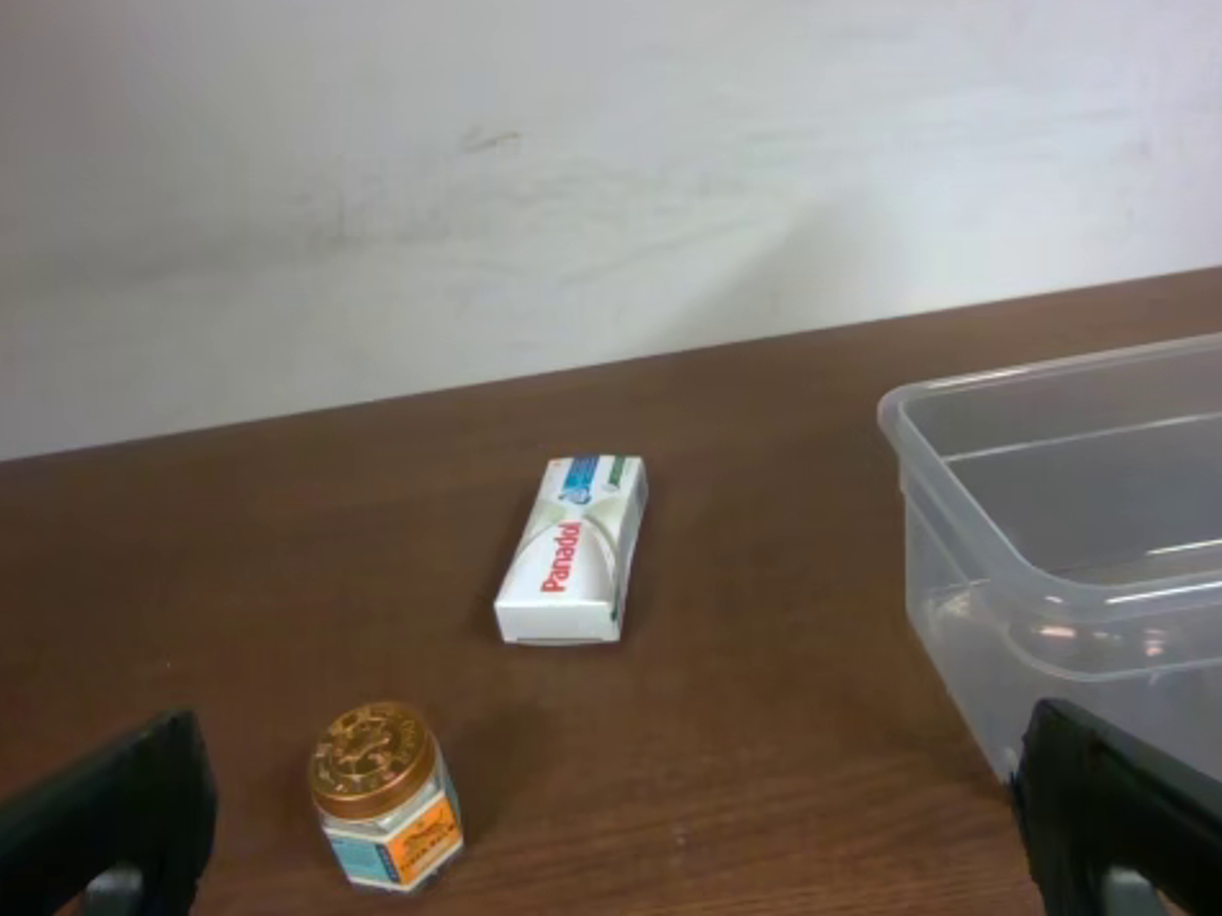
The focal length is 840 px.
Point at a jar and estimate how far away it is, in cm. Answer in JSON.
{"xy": [382, 788], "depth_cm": 24.8}
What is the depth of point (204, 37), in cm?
50.5
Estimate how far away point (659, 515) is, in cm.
44.1
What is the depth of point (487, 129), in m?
0.54
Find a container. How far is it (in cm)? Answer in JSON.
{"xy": [1176, 492], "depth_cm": 33.8}
